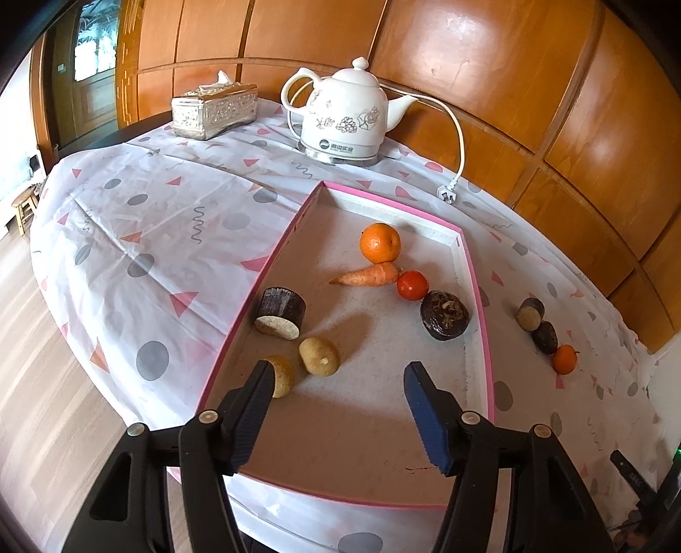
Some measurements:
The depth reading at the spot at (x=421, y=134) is 43.9 cm.
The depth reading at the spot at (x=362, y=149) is 38.9 cm.
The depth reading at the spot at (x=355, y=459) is 14.4 cm.
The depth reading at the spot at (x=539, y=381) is 22.1 cm.
